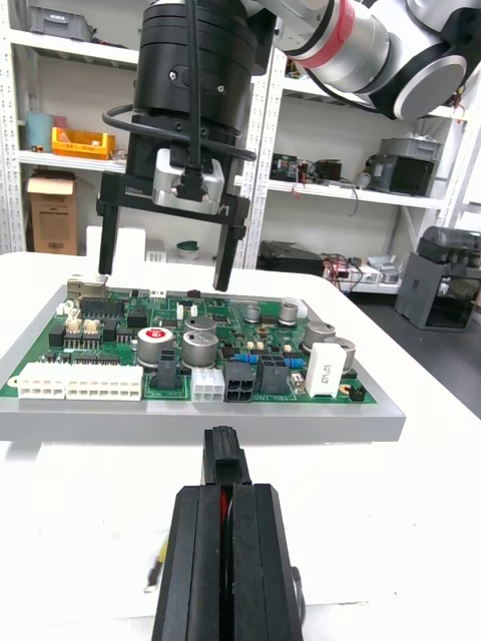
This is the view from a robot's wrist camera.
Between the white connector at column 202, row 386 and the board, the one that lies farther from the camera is the board.
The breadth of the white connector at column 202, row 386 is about 1.6 cm.
